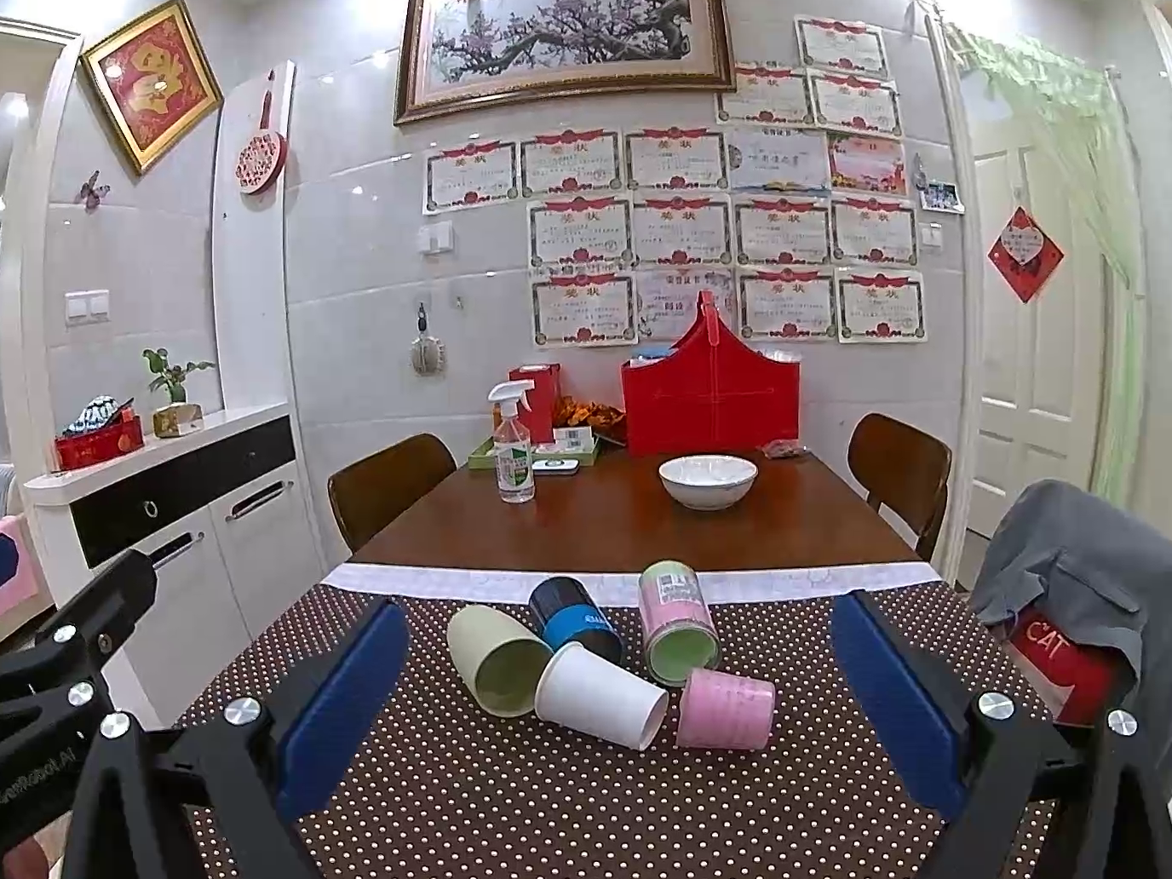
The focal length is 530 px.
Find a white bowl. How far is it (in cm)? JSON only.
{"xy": [713, 487], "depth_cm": 83.9}
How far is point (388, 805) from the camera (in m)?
0.306
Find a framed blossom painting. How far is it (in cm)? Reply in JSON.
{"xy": [585, 18], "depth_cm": 114.2}
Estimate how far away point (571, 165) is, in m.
1.282
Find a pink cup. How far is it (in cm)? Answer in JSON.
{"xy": [723, 710], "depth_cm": 35.2}
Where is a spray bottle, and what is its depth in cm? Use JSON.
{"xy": [510, 437], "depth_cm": 95.4}
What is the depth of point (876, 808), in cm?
28.0
